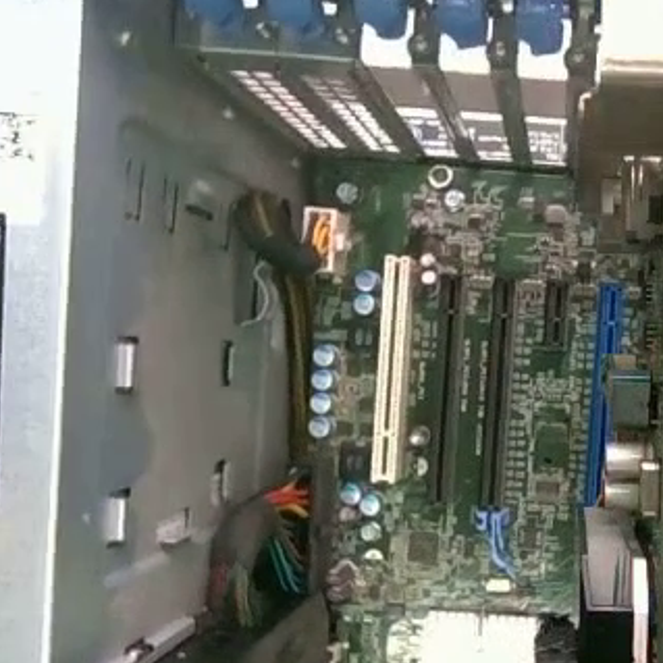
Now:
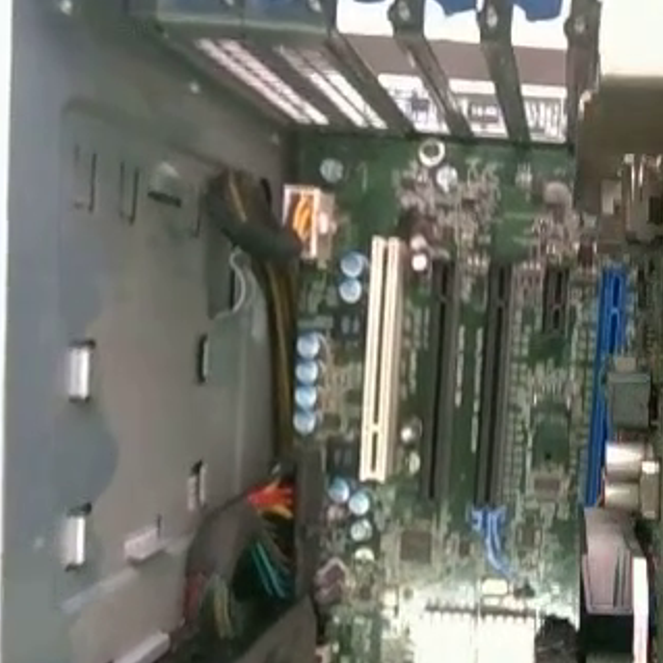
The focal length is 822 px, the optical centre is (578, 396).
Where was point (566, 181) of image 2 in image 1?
[565, 203]
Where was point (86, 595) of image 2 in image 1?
[123, 573]
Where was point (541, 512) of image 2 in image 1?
[542, 514]
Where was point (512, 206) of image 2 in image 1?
[515, 226]
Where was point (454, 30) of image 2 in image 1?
[465, 62]
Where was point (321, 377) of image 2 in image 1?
[335, 386]
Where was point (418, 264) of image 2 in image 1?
[428, 279]
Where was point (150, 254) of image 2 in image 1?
[186, 263]
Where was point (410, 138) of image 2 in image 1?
[420, 162]
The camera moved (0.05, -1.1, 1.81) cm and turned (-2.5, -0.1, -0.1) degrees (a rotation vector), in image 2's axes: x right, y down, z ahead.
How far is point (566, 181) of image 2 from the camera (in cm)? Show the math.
Same point in image 1: (565, 203)
Lens distortion: small
Corrected for the turn = (565, 203) rotated by (2.5, 0.1, 0.1) degrees = (567, 165)
Parallax in y = 165 - 181 = -16 px
Pixels from centre = 165 - 396 = -231 px
Depth = (focal length · move down - pixels from centre · move ahead) / parallax = (822 · (-1.1) - (-231) · 1.81) / (-16) = (-904.2 - (-418.11)) / (-16) = -486.09 / (-16) = 30.4 cm
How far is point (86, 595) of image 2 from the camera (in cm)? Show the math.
Same point in image 1: (123, 573)
Lens distortion: small
Corrected for the turn = (123, 573) rotated by (2.5, 0.1, 0.1) degrees = (128, 535)
Parallax in y = 535 - 595 = -60 px
Pixels from centre = 535 - 396 = 139 px
Depth = (focal length · move down - pixels from centre · move ahead) / parallax = (822 · (-1.1) - 139 · 1.81) / (-60) = (-904.2 - 251.59) / (-60) = -1155.79 / (-60) = 19.3 cm
